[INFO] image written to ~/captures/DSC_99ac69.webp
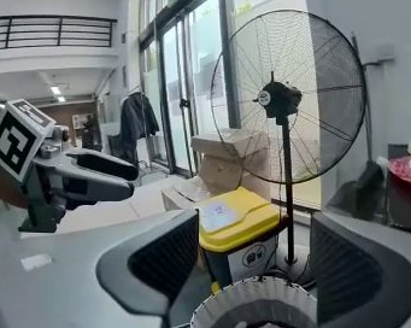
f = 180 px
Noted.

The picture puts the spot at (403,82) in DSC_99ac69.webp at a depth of 45 cm.
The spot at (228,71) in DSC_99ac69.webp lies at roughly 162 cm from the camera.
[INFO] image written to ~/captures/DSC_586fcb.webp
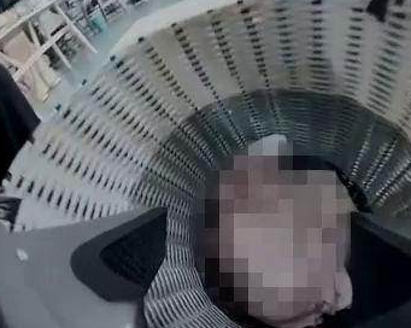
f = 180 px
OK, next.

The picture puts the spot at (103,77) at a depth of 20 cm.
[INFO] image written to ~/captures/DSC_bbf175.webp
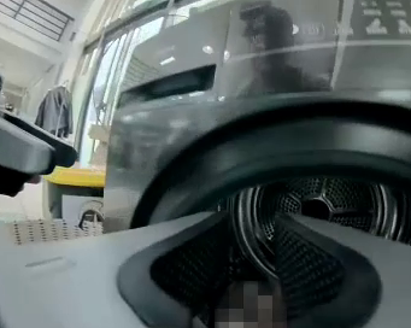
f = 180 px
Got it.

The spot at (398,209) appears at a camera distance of 35 cm.
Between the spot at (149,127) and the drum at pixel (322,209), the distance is 54 cm.
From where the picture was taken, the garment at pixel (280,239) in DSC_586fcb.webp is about 28 cm away.
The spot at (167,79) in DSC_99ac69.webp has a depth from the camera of 266 cm.
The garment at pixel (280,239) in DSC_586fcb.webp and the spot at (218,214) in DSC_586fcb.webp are 12 cm apart.
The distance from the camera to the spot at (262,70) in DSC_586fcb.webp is 21 cm.
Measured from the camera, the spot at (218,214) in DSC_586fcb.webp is 34 cm away.
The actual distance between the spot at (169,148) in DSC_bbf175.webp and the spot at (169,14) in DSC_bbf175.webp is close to 237 cm.
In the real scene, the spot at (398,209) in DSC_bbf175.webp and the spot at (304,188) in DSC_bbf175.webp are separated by 30 cm, point to point.
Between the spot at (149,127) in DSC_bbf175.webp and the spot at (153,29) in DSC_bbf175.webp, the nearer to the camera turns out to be the spot at (149,127) in DSC_bbf175.webp.
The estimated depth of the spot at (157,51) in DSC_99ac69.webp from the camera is 264 cm.
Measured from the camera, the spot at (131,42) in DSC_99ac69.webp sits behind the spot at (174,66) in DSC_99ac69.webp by 68 cm.
